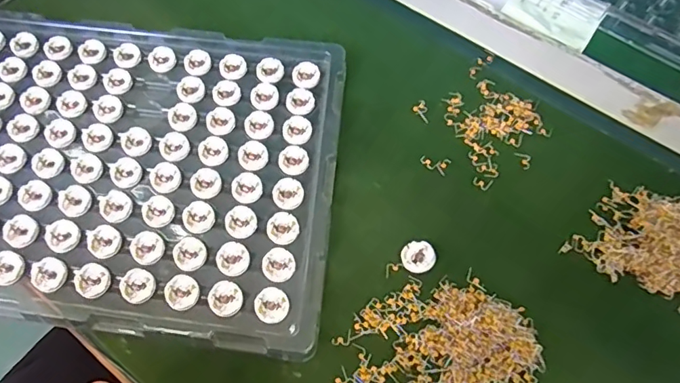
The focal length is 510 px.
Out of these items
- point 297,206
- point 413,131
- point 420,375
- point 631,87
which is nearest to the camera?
point 420,375

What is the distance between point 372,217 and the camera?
38.6 cm

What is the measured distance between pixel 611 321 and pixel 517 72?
21.2 cm

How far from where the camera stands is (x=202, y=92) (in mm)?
409

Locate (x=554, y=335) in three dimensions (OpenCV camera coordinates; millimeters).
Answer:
(142, 96, 366)

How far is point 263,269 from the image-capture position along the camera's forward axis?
354mm

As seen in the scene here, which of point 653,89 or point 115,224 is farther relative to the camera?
point 653,89

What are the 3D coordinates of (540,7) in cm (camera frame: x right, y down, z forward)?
(19.4, -18.2, 51.7)

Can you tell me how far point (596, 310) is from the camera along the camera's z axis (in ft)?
1.23

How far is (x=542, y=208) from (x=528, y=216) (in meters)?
0.01

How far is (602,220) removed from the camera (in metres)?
0.40

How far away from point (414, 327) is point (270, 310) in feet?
0.32

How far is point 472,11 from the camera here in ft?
1.60

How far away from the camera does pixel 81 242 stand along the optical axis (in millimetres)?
350

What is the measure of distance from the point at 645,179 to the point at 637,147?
0.03m

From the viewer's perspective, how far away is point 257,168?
0.39m

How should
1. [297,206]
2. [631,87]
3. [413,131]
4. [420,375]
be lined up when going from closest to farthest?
[420,375], [297,206], [413,131], [631,87]

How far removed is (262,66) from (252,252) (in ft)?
0.54

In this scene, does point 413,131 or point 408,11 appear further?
point 408,11

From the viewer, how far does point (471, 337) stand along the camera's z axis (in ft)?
1.13

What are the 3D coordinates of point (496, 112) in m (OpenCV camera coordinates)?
(0.128, -0.066, 0.438)
